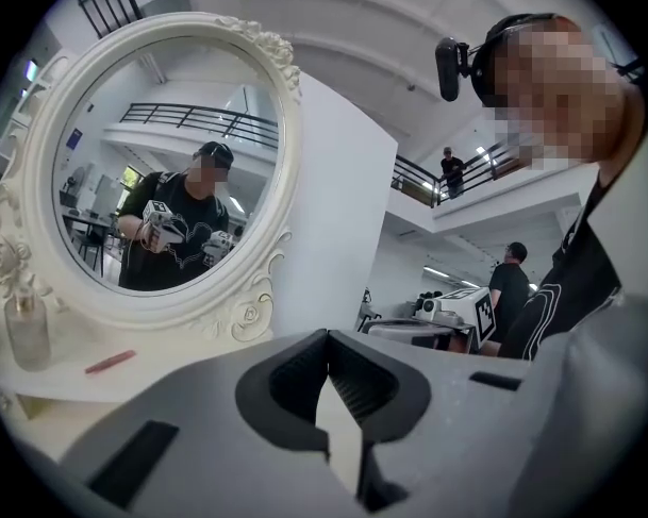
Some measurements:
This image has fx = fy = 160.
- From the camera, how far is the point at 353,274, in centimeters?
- approx. 74.3 cm
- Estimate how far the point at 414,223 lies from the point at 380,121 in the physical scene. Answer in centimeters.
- approx. 281.0 cm
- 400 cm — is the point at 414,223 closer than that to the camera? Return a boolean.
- true
